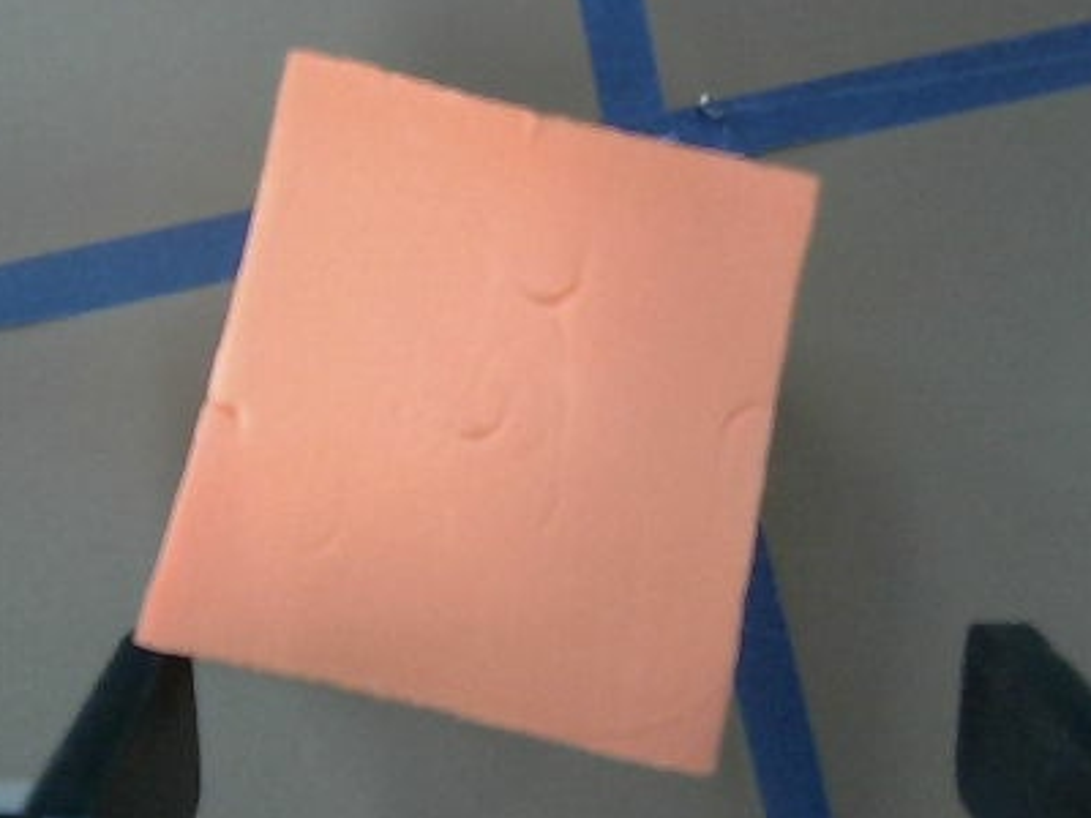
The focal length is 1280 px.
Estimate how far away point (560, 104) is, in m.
0.201
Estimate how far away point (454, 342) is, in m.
0.132
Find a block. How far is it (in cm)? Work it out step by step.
Position in the image: (470, 492)
Edges: (424, 703), (563, 120)
Size in the image = √((563 - 424)² + (703 - 120)²) = 599 px
Actual size ≈ 6.2 cm
Distance from the camera = focal length · actual size / size in the image = 1280 · 6.2 / 599 = 13.2 cm
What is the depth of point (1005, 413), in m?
0.204
